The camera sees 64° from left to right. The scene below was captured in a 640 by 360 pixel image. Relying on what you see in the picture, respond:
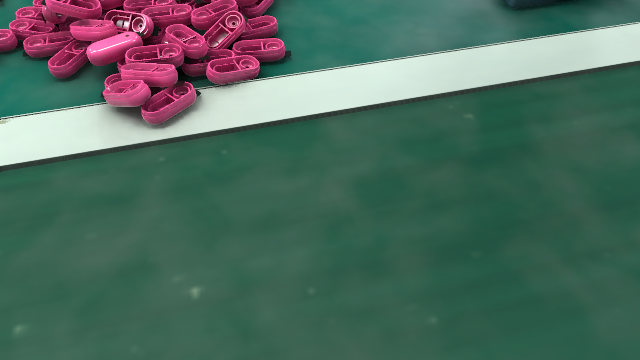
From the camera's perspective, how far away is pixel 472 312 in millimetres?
255

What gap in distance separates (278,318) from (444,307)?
8.3cm

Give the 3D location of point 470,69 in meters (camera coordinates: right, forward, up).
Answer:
(0.114, 0.386, 0.083)

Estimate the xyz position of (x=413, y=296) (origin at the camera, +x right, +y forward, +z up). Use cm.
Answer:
(4.8, 26.1, -6.0)

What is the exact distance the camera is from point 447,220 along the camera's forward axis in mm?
294

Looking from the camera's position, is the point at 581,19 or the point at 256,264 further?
the point at 581,19

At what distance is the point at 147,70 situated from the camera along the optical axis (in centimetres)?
35.7

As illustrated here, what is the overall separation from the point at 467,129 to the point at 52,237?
0.870 feet

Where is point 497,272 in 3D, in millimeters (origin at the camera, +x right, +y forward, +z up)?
(94, 271, -49)

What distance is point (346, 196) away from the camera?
0.31 m

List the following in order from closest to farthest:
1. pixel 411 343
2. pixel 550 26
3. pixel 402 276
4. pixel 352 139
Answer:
pixel 411 343, pixel 402 276, pixel 352 139, pixel 550 26

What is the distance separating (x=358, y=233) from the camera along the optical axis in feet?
0.94

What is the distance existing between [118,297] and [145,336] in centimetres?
2.8

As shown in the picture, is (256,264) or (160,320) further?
(256,264)

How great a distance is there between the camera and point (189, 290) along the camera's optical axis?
10.35 inches

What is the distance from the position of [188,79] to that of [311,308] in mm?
212

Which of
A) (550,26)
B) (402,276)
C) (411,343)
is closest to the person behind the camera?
(411,343)

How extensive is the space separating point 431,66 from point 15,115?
0.30m

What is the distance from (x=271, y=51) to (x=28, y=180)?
18.9 cm

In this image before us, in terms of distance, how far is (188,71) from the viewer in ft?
1.25

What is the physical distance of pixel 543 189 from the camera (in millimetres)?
310

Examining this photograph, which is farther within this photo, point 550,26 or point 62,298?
point 550,26

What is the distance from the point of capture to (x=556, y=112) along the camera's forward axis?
358mm
